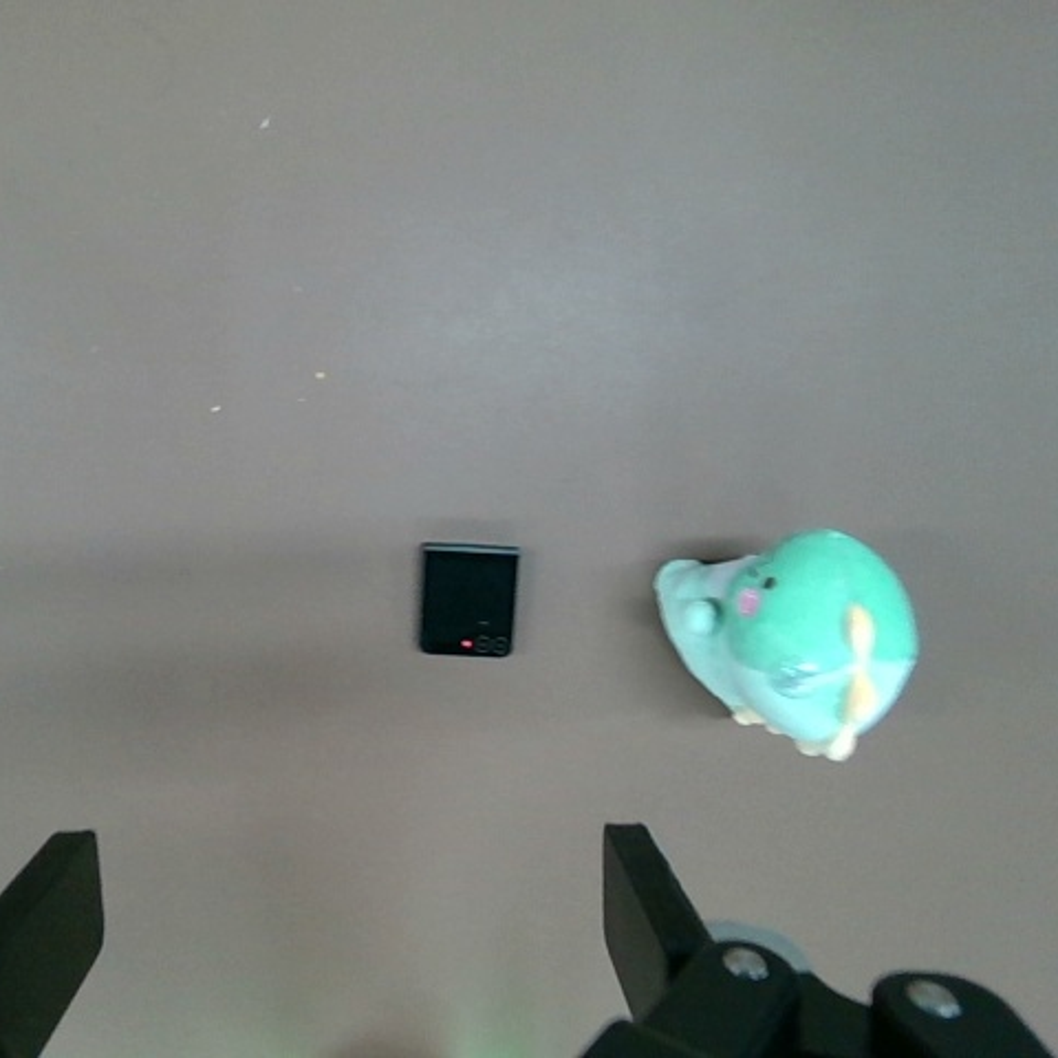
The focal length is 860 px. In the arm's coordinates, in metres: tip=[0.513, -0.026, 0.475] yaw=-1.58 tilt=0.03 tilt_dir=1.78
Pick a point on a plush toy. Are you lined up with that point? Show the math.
Plush toy: at (787, 635)
Spot straight below the gripper: (407, 533)
Error right in the picture ≈ 0.217 m
Error up in the picture ≈ -0.041 m
Picture right, in the arm's axes = (cos(yaw), sin(yaw)) = (cos(-1.58), sin(-1.58)) = (-0.009, -1.000)
Picture up, in the arm's axes = (-sin(yaw), cos(yaw)) = (1.000, -0.009)
Move = error right × picture right + error up × picture up = 0.217 × (-0.009, -1.000) + (-0.041) × (1.000, -0.009) = (-0.043, -0.217) m
Target = tip + move = (0.513, -0.026) + (-0.043, -0.217) = (0.470, -0.243) m
Length of the move = √((-0.043)² + (-0.217)²) = 0.221 m
Lined up (within 0.02 m)? 0.221 ≥ 0.02, so no
